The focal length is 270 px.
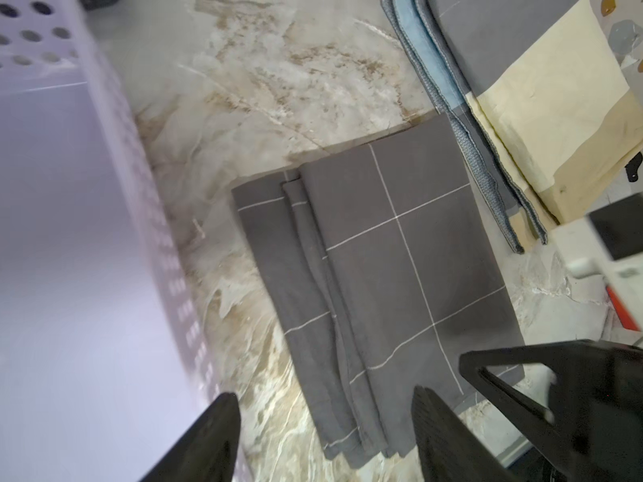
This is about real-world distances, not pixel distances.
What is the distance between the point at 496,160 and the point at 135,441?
15.12 inches

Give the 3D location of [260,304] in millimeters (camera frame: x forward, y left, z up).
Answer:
(217, 49, -48)

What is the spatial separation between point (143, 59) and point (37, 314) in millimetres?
179

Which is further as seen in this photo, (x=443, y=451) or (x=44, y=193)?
(x=44, y=193)

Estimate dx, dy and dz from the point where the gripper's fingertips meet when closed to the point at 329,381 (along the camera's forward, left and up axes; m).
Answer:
(0.134, -0.004, -0.061)

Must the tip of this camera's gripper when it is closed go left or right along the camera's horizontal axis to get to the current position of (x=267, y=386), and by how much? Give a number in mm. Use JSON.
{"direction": "left", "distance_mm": 46}

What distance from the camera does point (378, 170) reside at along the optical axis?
0.763 feet

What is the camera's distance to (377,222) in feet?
0.76

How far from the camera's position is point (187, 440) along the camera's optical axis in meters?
0.07

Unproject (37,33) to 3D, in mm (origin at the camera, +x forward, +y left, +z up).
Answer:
(160, 161, 111)

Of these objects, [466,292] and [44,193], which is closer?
[44,193]

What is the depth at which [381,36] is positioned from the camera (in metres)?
0.25

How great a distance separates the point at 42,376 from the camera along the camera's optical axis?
0.591ft

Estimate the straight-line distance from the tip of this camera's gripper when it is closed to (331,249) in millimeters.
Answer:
134

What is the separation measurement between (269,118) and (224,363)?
7.29 inches

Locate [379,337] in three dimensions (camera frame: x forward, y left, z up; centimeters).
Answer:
(23.0, -5.0, -7.7)

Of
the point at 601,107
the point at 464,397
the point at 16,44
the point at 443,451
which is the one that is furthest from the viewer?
the point at 601,107

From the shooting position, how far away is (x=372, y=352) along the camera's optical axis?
22.9cm

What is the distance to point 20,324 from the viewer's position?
0.18m

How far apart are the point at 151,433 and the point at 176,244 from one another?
5.01 inches

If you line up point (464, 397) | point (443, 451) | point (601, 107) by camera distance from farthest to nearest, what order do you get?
point (601, 107), point (464, 397), point (443, 451)

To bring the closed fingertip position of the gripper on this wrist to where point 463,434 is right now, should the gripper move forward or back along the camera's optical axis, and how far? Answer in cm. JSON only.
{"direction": "back", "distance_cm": 2.7}

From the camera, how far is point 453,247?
0.25 m

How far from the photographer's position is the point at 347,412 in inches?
9.00

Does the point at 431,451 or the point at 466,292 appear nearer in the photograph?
the point at 431,451

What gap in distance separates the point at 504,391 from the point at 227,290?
21.1 cm

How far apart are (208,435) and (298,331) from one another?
154 millimetres
